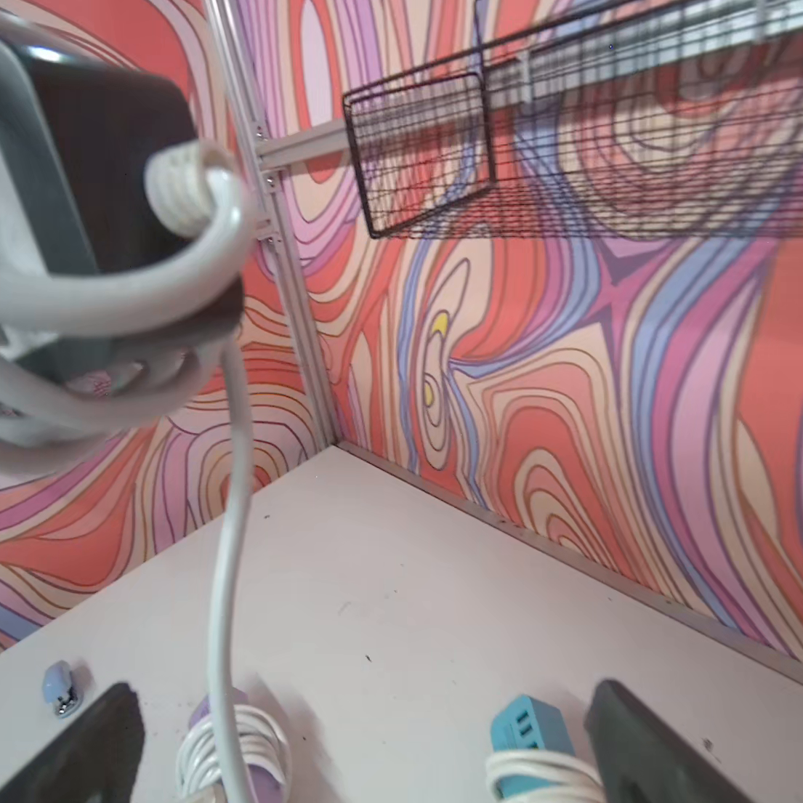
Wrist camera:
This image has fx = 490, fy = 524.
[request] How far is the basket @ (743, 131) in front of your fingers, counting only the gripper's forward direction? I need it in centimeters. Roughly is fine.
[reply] 32cm
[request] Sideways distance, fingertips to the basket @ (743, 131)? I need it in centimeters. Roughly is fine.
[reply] right: 26cm
